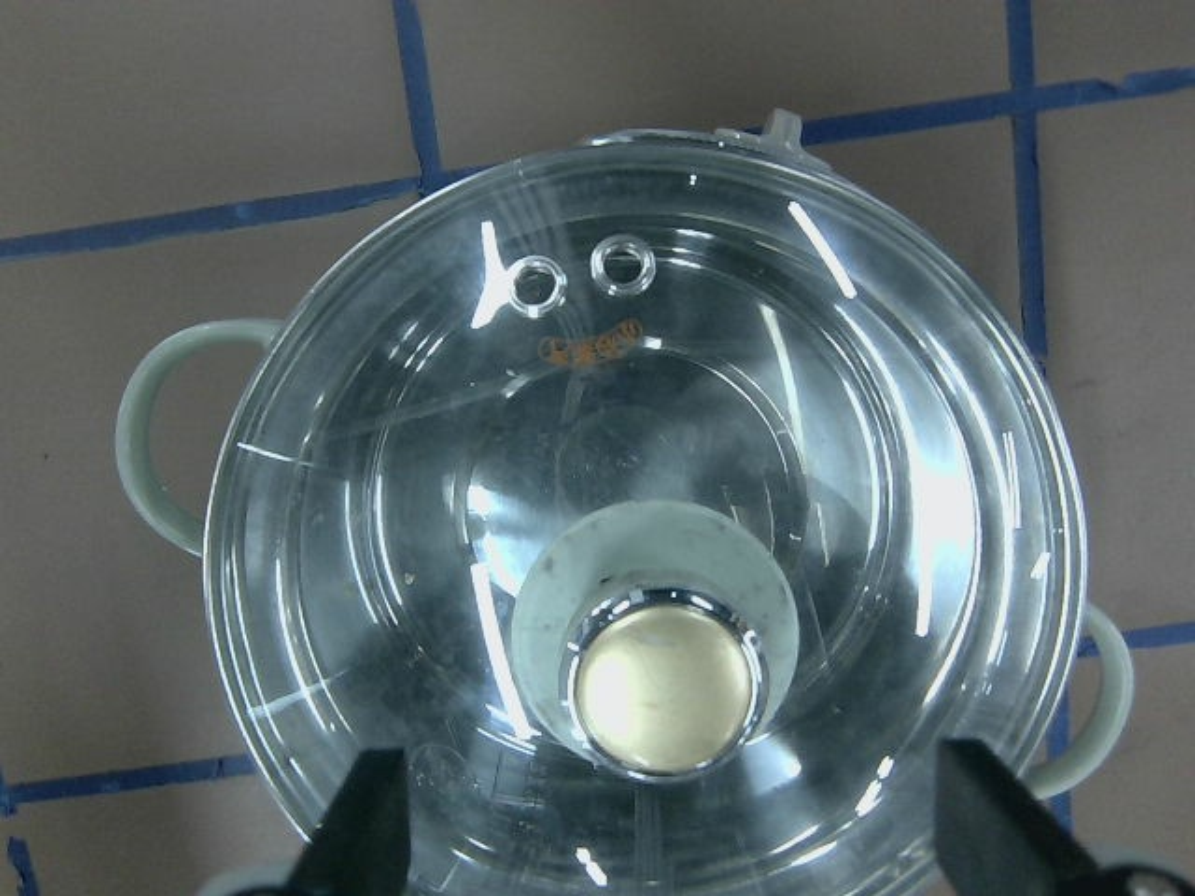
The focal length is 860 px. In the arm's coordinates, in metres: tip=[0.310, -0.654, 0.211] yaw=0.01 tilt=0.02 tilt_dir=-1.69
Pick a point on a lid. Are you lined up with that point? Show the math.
Lid: pixel (798, 503)
Spot straight below the gripper: (659, 715)
Error right in the image: about 0.056 m
Error up in the image: about 0.021 m
Image right, in the arm's axes = (cos(yaw), sin(yaw)) = (cos(0.01), sin(0.01)) = (1.000, 0.010)
Image up, in the arm's axes = (-sin(yaw), cos(yaw)) = (-0.010, 1.000)
Move = error right * image right + error up * image up = 0.056 * (1.000, 0.010) + 0.021 * (-0.010, 1.000) = (0.056, 0.022) m
New position = tip + move = (0.310, -0.654) + (0.056, 0.022) = (0.366, -0.632) m
Distance to move = sqrt(0.056^2 + 0.022^2) = 0.060 m
Lined up (within 0.02 m)? 0.060 >= 0.02, so no
